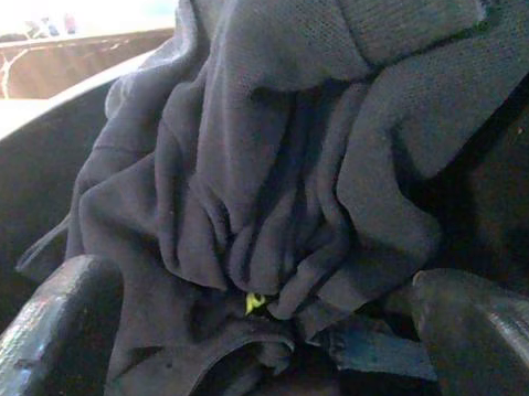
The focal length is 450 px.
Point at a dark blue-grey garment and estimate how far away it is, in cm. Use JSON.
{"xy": [253, 163], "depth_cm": 13.6}
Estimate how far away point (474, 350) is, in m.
0.079
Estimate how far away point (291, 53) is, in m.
0.113
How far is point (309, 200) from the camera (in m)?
0.159
